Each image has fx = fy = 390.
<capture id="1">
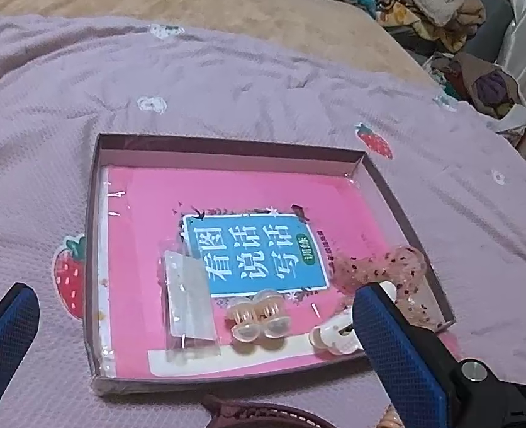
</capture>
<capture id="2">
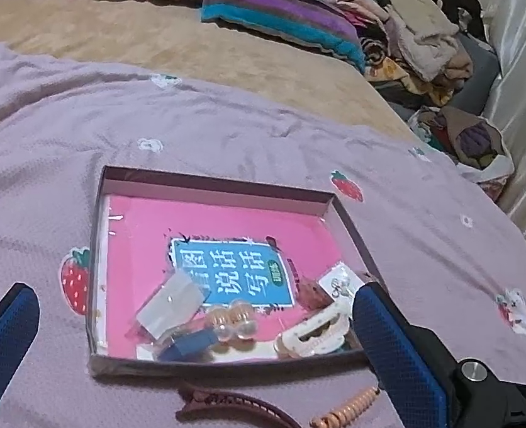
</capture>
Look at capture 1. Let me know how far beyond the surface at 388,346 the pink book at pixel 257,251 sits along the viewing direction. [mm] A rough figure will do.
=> 244 millimetres.
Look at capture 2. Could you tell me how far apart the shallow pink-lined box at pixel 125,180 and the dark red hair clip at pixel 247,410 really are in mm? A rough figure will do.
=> 273 millimetres.
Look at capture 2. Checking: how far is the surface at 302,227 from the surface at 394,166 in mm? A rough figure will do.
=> 336 millimetres.
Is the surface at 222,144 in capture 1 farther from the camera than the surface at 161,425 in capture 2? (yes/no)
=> Yes.
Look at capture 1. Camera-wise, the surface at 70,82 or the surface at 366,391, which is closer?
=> The surface at 366,391.
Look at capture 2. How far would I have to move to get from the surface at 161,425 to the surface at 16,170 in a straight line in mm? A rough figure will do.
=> 297 millimetres.
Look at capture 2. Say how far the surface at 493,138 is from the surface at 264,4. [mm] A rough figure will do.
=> 1230 millimetres.
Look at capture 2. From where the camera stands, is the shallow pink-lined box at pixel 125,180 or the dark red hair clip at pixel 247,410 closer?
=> The dark red hair clip.
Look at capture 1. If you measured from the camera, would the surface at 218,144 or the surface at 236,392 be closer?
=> The surface at 236,392.
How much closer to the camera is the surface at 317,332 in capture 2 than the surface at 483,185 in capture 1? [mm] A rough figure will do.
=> 219 millimetres.
